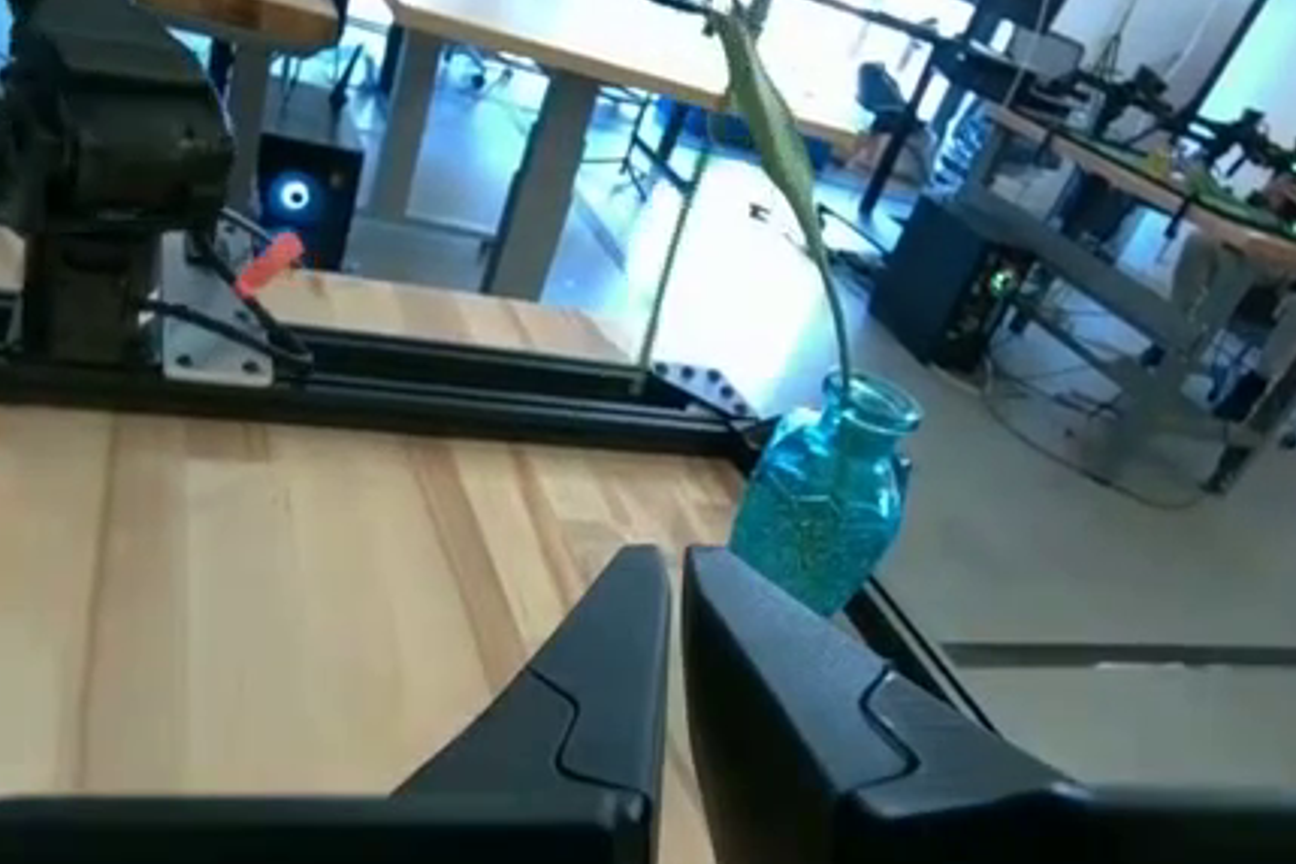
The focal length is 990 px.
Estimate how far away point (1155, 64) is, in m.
3.719
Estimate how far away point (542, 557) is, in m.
0.474
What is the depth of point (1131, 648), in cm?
224.5
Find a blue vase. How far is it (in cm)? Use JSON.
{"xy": [823, 502], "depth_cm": 42.5}
